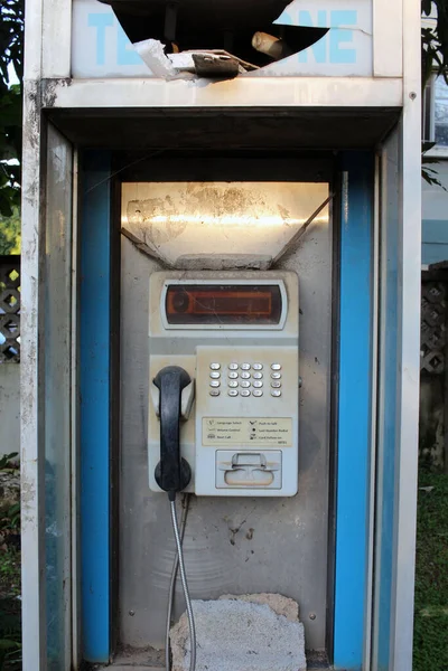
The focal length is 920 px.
How long is it, the black receiver? Answer: 0.7 ft
depth of the black receiver Answer: 4.7 ft
How far from the black receiver at <170, 431> is the blue side panel at <93, 407>? Answer: 0.6 ft
How long is the blue side panel at <93, 407> from one end to the other? Answer: 2.8 ft
distance from camera to the blue side panel at <93, 407>? Answer: 5.1 ft
